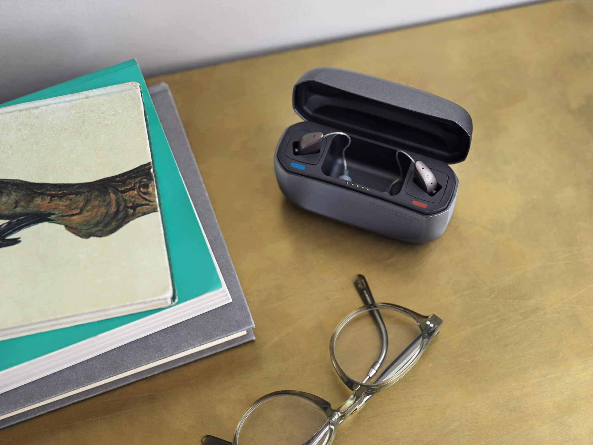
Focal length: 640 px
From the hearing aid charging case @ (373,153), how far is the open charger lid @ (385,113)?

Somewhere around 0.9 inches.

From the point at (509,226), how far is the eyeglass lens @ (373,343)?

Somewhere around 4.1 inches.

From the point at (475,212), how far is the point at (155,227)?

Somewhere around 7.2 inches.

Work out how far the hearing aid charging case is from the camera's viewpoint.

I'd estimate 14.4 inches.

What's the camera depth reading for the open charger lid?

Approximately 14.1 inches.

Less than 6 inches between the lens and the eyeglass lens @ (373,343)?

no

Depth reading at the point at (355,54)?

The depth is 17.3 inches.

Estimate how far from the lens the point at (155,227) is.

The camera is 12.1 inches from the point at (155,227).

